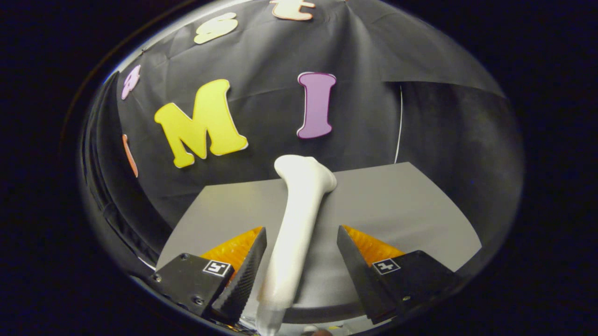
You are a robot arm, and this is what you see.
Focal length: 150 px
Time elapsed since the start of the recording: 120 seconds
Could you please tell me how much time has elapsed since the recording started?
120 seconds have elapsed since the recording started.

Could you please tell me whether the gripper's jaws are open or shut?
The gripper's jaws are open.

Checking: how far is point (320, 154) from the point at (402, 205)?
Around 0.495 m

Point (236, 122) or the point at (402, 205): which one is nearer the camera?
The point at (402, 205)

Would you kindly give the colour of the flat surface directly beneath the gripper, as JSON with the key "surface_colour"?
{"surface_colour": "grey"}

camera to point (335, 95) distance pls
Around 0.533 m

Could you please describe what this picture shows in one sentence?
A fisheye view shows a gripper with black and orange jaws around a long white object on a grey surface, with colourful letter shapes against a dark backdrop behind it.

